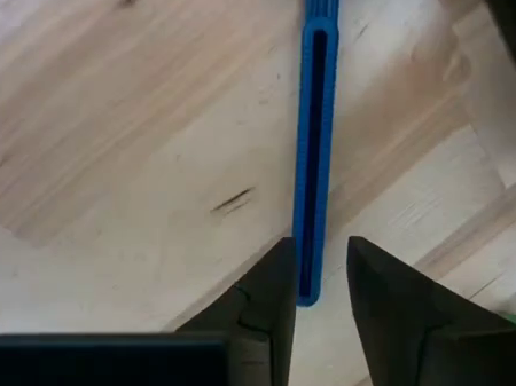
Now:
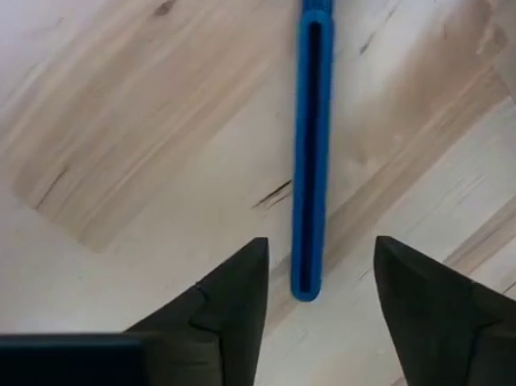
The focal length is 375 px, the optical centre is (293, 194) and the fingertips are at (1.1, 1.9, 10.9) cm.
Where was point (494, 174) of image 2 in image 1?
[452, 197]
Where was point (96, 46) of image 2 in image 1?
[50, 32]
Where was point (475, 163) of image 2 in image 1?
[434, 184]
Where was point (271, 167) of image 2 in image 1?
[232, 173]
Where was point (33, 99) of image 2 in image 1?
out of view
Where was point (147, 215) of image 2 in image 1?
[96, 213]
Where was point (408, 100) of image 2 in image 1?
[375, 118]
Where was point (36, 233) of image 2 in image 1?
out of view
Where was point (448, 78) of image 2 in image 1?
[414, 101]
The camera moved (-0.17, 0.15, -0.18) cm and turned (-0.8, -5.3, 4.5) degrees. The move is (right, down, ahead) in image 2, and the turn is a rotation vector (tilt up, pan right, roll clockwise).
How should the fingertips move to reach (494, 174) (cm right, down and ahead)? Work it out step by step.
In image 1: (452, 197)
Lens distortion: small
Corrected for the turn = (452, 197) rotated by (0.8, 5.3, -4.5) degrees = (494, 177)
Shift in y = 177 - 174 = 3 px, too small to triangulate
Depth by eye ≈ 12.7 cm
Right of the camera = (x - centre x) · depth / focal length = (494 - 293) · 12.7 / 375 = 6.8 cm
Down from the camera = (y - centre y) · depth / focal length = (174 - 194) · 12.7 / 375 = -0.7 cm
From the fingertips = (right, down, depth) - fingertips = (6.8, -0.7, 12.7) - (1.1, 1.9, 10.9) = (5.7, -2.6, 1.8) cm
Between the fingers? no
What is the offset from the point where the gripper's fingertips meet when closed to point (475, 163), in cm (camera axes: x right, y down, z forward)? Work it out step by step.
In image 1: (434, 184)
Lens distortion: small
Corrected for the turn = (434, 184) rotated by (0.8, 5.3, -4.5) degrees = (474, 165)
Shift in y = 165 - 163 = 2 px, too small to triangulate
Depth by eye ≈ 12.4 cm
Right of the camera = (x - centre x) · depth / focal length = (475 - 293) · 12.4 / 375 = 6.0 cm
Down from the camera = (y - centre y) · depth / focal length = (163 - 194) · 12.4 / 375 = -1.0 cm
From the fingertips = (right, down, depth) - fingertips = (6.0, -1.0, 12.4) - (1.1, 1.9, 10.9) = (4.9, -2.9, 1.5) cm
Between the fingers? no
